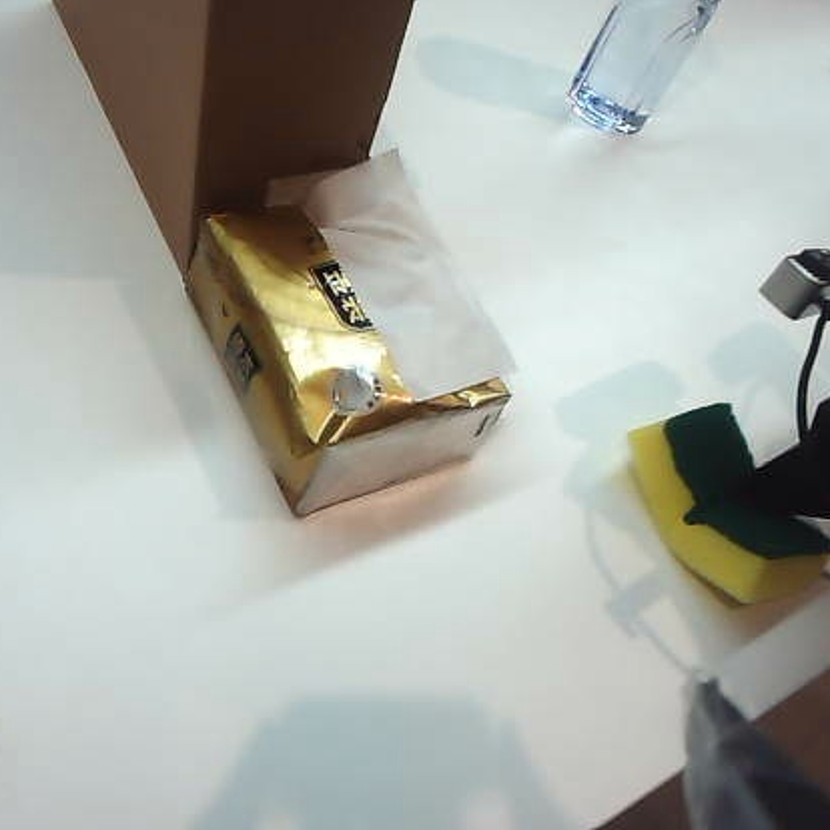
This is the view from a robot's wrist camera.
If a box is put right beside the tissue pack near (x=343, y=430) on its left-hand side in the picture, is it horizontally closer to the sponge than the tissue pack is?
Answer: No.
Would a gripper starting at the left edge of the image have less or more risk of hitting the sponge than one at the right edge?
Answer: Less.
